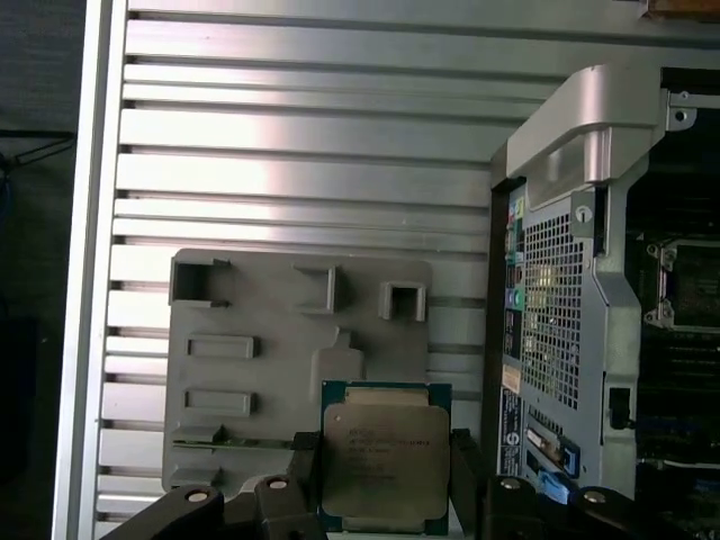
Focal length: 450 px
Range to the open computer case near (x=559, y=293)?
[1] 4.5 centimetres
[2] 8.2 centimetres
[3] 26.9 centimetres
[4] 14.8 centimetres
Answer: [3] 26.9 centimetres
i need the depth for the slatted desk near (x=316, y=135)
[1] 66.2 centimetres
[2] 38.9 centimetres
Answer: [2] 38.9 centimetres
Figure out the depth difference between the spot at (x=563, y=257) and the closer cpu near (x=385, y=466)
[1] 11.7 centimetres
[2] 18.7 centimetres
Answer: [1] 11.7 centimetres
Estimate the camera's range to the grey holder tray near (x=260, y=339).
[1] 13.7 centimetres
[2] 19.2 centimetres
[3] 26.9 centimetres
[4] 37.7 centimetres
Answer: [4] 37.7 centimetres
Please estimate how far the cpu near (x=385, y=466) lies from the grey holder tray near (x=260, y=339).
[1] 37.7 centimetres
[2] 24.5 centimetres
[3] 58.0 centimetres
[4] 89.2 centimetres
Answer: [2] 24.5 centimetres
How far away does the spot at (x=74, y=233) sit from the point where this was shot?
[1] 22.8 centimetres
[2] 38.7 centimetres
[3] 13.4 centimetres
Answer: [2] 38.7 centimetres
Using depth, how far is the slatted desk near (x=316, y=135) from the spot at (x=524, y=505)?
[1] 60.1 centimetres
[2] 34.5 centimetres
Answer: [2] 34.5 centimetres
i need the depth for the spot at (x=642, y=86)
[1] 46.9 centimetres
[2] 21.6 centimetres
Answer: [2] 21.6 centimetres
